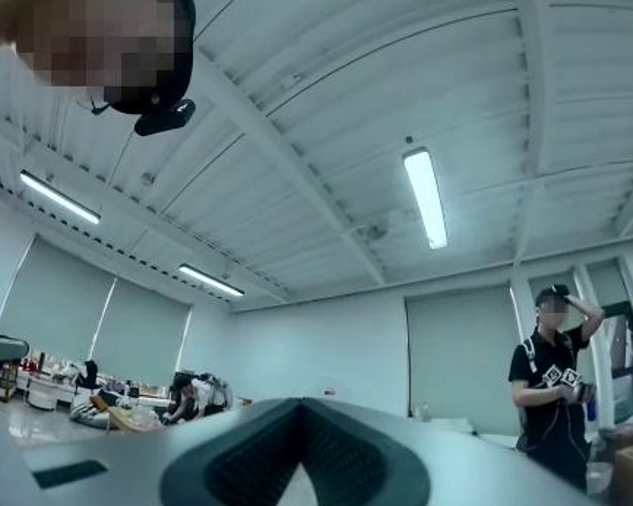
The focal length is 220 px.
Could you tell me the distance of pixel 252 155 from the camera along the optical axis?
172.3cm

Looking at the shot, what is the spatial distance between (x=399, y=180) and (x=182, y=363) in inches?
184.20

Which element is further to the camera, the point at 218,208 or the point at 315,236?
the point at 315,236

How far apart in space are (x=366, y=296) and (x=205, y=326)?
3417 millimetres

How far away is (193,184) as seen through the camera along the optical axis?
1.962m

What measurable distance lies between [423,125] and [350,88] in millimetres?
570

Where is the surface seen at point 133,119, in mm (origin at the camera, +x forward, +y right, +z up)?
(1315, -1403, 1128)

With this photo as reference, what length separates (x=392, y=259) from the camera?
2.912 meters

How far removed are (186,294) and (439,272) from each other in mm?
4599

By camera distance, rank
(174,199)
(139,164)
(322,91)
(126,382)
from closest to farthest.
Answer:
(322,91), (139,164), (174,199), (126,382)

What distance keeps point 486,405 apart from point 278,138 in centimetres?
345.6

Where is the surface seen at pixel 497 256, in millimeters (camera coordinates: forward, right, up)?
(2424, 2340, 31)

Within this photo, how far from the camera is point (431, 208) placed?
165.6 centimetres

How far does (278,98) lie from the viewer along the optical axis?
52.71 inches

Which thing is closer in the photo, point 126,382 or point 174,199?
point 174,199

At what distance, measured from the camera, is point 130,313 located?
315.4cm

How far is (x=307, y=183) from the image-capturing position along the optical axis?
5.679 ft

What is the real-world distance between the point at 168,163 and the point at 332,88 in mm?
1495

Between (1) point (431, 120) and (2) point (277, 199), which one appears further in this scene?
(2) point (277, 199)

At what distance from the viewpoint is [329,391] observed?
2.640 metres

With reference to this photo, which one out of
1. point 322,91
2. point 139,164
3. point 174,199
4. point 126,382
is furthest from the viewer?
point 126,382

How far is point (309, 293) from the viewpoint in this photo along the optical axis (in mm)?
3778

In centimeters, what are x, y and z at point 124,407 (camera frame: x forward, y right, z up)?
(160.8, -223.9, -171.2)
